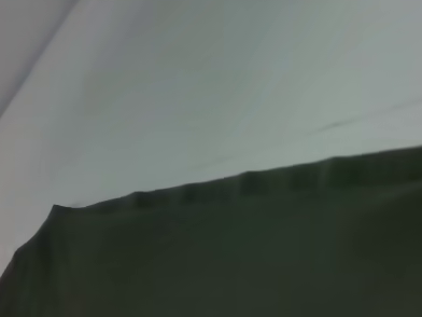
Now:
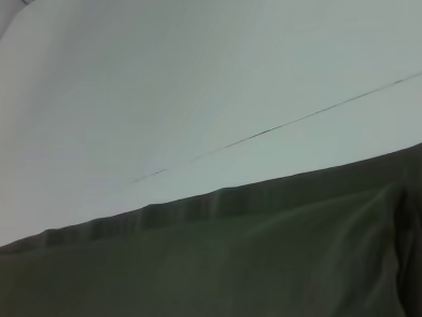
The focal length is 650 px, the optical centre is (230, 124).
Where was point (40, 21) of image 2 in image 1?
[102, 6]
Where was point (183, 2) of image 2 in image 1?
out of view
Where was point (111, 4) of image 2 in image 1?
out of view
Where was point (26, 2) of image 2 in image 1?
out of view
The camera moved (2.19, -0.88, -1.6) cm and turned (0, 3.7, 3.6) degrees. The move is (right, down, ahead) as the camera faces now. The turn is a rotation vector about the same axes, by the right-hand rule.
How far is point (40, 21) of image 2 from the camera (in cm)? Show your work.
Match in image 1: (102, 6)
Lens distortion: small
Corrected for the turn = (102, 6) rotated by (0, -3.7, -3.6) degrees = (50, 14)
Disparity in x = 50 - 40 = 10 px
Pixels from centre = 50 - 230 = -180 px
Depth = (focal length * move right - pixels from centre * move ahead) / disparity = (650 * 2.19 - (-180) * (-1.6)) / 10 = (1423.5 - 288) / 10 = 1135.5 / 10 = 113.5 cm
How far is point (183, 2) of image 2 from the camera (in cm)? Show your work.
Match in image 1: out of view, so can't triangulate
Estimated depth: about 77.4 cm
